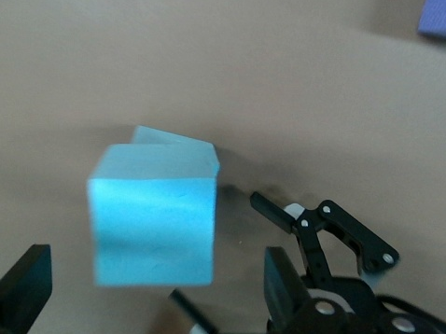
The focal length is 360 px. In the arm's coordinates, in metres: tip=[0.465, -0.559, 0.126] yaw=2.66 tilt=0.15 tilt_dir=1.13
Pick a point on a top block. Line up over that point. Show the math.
Top block: at (153, 226)
Going straight down, the gripper lands at: (160, 241)
Error right in the picture ≈ -0.003 m
Error up in the picture ≈ 0.008 m
Picture right, in the arm's axes = (cos(yaw), sin(yaw)) = (cos(2.66), sin(2.66)) = (-0.886, 0.463)
Picture up, in the arm's axes = (-sin(yaw), cos(yaw)) = (-0.463, -0.886)
Move = error right × picture right + error up × picture up = -0.003 × (-0.886, 0.463) + 0.008 × (-0.463, -0.886) = (-0.001, -0.008) m
New position = tip + move = (0.465, -0.559) + (-0.001, -0.008) = (0.464, -0.567) m
Length of the move = √((-0.001)² + (-0.008)²) = 0.008 m
Lined up already (within 0.02 m)? 0.008 < 0.02, so yes
